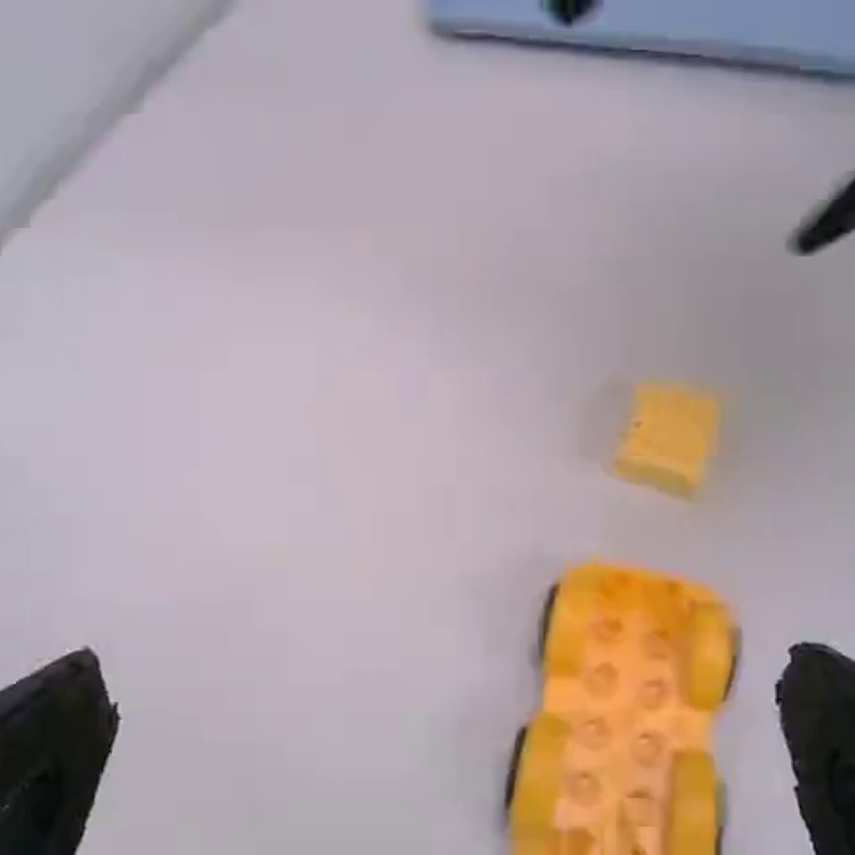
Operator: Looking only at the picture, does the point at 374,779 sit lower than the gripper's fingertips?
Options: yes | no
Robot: yes
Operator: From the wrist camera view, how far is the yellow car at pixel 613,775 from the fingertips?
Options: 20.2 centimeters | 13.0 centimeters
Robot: 13.0 centimeters
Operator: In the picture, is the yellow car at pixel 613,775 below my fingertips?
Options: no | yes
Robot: yes
